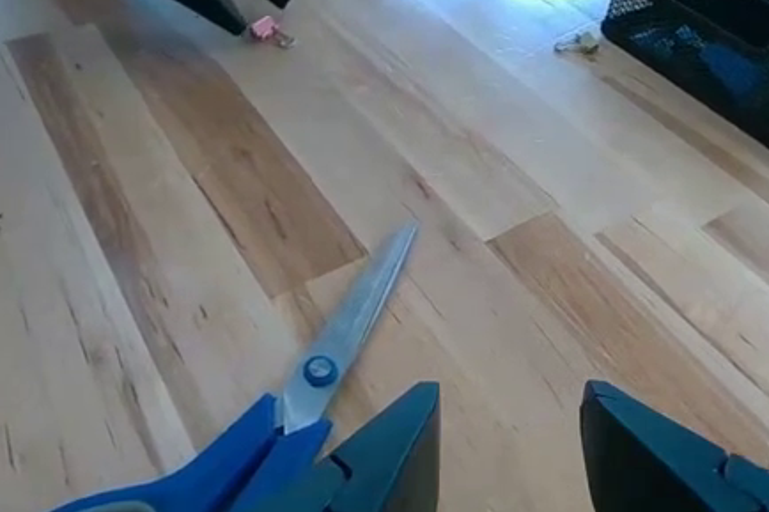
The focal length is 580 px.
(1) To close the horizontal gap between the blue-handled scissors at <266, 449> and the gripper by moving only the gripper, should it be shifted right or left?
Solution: left
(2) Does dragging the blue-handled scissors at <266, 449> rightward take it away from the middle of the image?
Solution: no
